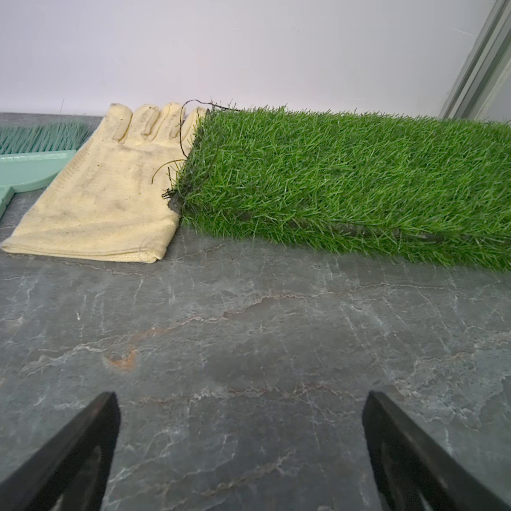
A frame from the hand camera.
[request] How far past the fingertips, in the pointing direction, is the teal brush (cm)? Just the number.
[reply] 26.7
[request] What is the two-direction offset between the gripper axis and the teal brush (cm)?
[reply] left: 25.6 / up: 2.7
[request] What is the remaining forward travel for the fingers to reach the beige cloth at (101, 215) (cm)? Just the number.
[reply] 18.1
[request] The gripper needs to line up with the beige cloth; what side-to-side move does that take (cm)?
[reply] left: 12.5
